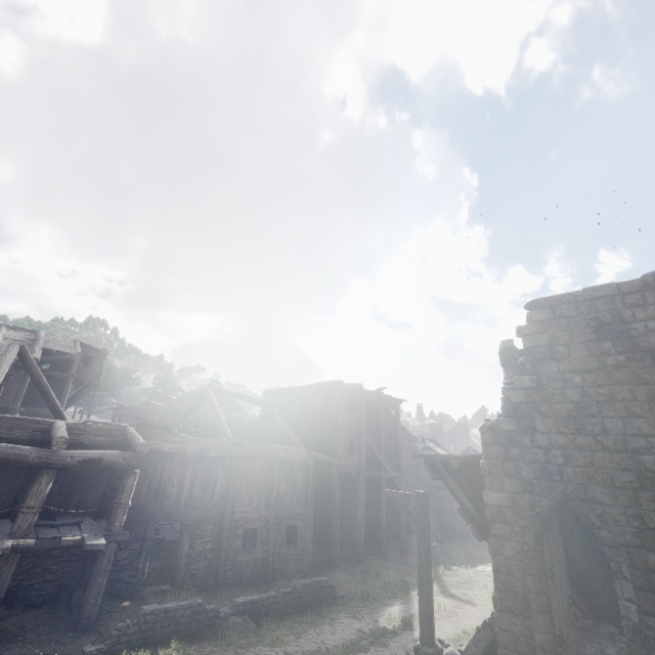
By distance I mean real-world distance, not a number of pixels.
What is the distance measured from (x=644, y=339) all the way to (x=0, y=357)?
2238 cm

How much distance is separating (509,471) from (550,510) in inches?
49.0

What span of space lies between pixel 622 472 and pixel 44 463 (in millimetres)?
15547

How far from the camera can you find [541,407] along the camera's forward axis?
9.54 metres

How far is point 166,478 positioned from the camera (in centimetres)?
1350

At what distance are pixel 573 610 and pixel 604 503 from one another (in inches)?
162

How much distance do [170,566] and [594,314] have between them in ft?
63.6

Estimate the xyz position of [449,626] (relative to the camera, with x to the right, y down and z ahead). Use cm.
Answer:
(459, 1123, 1229)

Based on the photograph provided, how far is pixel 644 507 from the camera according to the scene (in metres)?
7.67

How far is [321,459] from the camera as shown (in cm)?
1902

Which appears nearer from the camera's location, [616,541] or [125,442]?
[616,541]

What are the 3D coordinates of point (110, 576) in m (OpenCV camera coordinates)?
(-7.65, 8.77, 11.52)

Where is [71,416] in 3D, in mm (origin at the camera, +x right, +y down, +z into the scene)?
(-41465, 14318, 52969)

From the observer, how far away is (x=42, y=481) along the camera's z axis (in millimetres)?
9398

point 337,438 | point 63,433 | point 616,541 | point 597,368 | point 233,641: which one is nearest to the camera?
point 616,541

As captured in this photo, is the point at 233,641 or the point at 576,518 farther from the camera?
the point at 576,518

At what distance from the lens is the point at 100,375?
28.2 m

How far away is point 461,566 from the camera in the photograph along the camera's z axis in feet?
70.7

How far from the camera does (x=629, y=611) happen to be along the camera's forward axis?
7.34 metres

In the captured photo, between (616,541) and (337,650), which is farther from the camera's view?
(337,650)

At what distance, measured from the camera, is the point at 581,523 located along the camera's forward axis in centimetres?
1229

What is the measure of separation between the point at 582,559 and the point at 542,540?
5.38m

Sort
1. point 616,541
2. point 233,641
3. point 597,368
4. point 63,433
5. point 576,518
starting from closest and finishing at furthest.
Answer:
point 616,541 < point 597,368 < point 233,641 < point 63,433 < point 576,518
